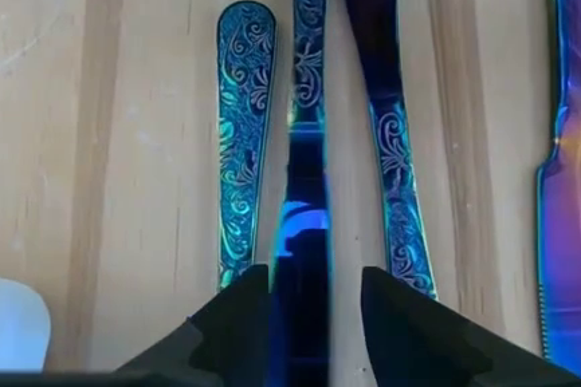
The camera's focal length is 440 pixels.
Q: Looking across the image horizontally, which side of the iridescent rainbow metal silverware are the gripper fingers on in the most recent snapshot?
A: Left.
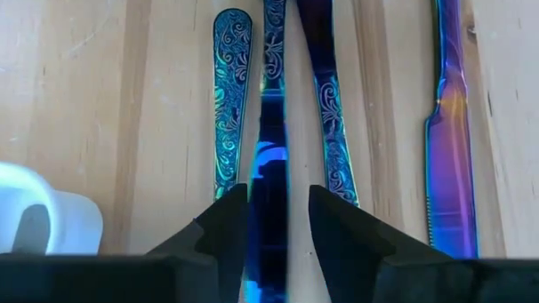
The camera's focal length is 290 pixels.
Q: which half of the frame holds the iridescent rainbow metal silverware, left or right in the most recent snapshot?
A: Right.
